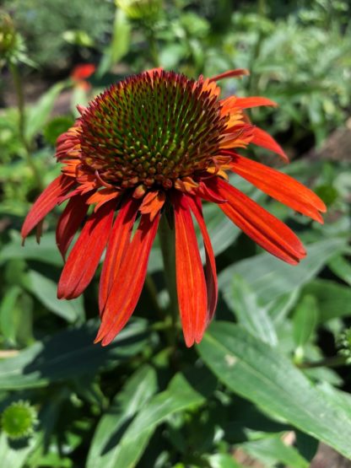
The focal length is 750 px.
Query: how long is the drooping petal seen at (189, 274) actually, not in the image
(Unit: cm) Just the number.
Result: 3.9
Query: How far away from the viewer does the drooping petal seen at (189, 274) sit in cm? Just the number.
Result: 19.8
